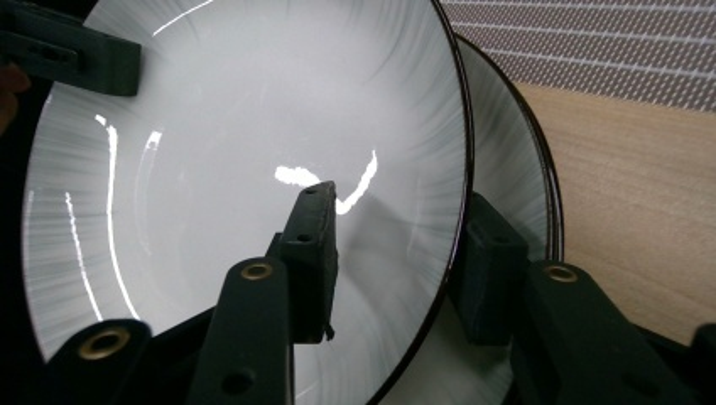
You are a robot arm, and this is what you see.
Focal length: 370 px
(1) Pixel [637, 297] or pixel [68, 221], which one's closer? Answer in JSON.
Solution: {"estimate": "pixel [637, 297]"}
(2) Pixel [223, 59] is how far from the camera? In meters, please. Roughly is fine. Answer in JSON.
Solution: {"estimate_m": 0.16}
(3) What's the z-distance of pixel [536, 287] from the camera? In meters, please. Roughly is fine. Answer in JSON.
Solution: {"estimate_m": 0.07}
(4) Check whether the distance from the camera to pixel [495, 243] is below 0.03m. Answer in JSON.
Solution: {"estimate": false}
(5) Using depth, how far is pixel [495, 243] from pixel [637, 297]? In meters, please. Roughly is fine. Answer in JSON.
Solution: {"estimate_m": 0.06}
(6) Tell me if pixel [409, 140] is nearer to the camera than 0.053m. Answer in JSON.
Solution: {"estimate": false}
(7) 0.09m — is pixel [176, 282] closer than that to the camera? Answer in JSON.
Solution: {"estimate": false}
